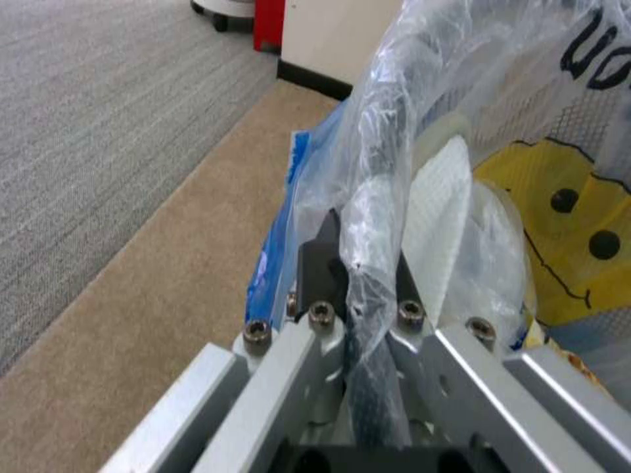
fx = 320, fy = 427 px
distance camera the point at column 591, row 132
Options: 8.3 cm | 33.6 cm | 4.1 cm | 16.7 cm
Answer: 16.7 cm
distance camera the point at column 190, row 64
Options: 66.3 cm | 102.0 cm
Answer: 102.0 cm
distance camera the point at column 522, row 115
Options: 4.8 cm | 17.2 cm | 2.5 cm | 9.1 cm
Answer: 17.2 cm
distance camera the point at column 386, row 113
Options: 11.5 cm | 6.9 cm | 19.0 cm
Answer: 11.5 cm
